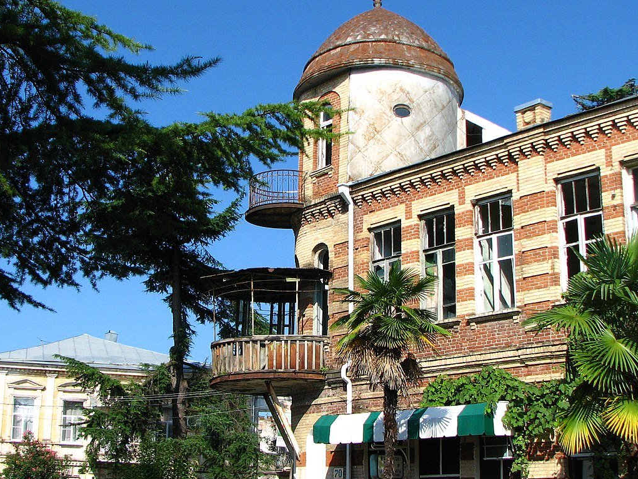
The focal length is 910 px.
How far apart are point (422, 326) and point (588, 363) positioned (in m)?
5.32

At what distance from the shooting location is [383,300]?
1814cm

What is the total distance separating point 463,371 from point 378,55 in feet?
30.9

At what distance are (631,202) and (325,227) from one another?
860 centimetres

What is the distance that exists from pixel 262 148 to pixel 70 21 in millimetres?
1944

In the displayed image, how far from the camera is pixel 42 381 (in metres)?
48.2

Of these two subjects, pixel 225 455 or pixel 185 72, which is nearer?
pixel 185 72

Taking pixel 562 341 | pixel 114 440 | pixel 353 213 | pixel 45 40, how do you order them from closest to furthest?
1. pixel 45 40
2. pixel 562 341
3. pixel 353 213
4. pixel 114 440

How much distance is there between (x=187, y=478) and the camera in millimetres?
22331

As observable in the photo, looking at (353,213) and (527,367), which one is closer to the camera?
(527,367)

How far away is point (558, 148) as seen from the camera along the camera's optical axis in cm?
1928

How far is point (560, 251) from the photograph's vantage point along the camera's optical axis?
18.8 metres

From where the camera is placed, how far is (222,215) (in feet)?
119

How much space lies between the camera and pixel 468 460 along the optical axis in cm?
1924

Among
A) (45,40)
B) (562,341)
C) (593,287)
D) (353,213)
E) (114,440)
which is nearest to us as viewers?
(45,40)

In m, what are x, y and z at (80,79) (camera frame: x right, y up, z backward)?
(-1.95, 1.31, -7.48)

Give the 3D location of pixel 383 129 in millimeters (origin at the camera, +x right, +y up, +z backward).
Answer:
(1728, 2962, -24636)

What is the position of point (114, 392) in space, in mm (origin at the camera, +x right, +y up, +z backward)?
(-8295, -6182, -36746)

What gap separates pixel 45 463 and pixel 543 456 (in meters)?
27.8

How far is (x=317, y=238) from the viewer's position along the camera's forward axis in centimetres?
2430

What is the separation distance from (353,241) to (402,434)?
5.55 meters

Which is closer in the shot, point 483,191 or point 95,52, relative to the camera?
point 95,52

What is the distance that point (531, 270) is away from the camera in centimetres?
1896
